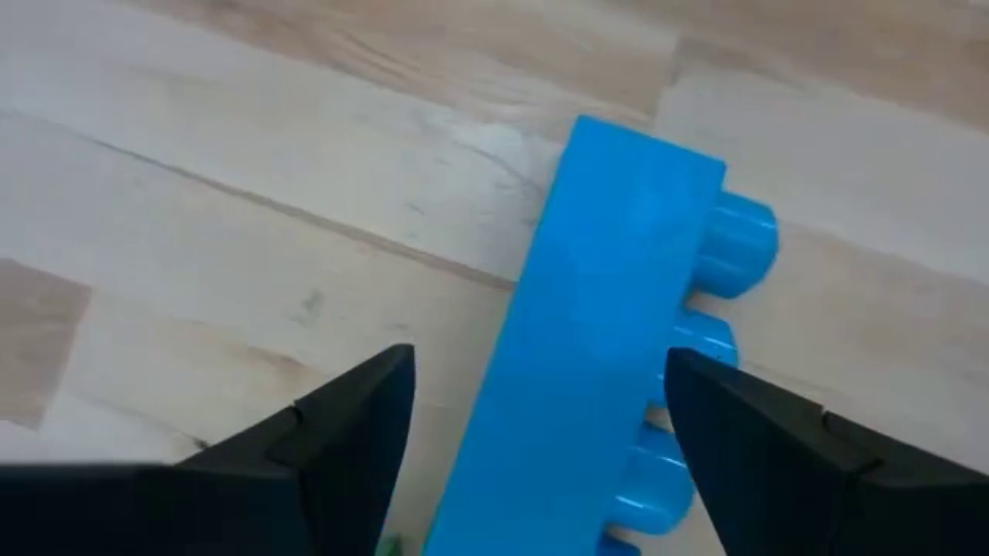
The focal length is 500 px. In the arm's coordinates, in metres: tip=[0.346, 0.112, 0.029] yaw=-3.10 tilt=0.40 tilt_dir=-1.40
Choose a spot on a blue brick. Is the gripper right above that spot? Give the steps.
Blue brick: at (595, 348)
Spot straight below the gripper: (541, 362)
Error right in the image ≈ 0.013 m
Error up in the image ≈ 0.003 m
Image right, in the arm's axes = (cos(yaw), sin(yaw)) = (cos(-3.10), sin(-3.10)) = (-0.999, -0.042)
Image up, in the arm's axes = (-sin(yaw), cos(yaw)) = (0.042, -0.999)
Move = error right × image right + error up × image up = 0.013 × (-0.999, -0.042) + 0.003 × (0.042, -0.999) = (-0.013, -0.004) m
Target = tip + move = (0.346, 0.112) + (-0.013, -0.004) = (0.333, 0.108) m
Distance to move = √((-0.013)² + (-0.004)²) = 0.014 m
Lined up (within 0.02 m)? 0.014 < 0.02, so yes
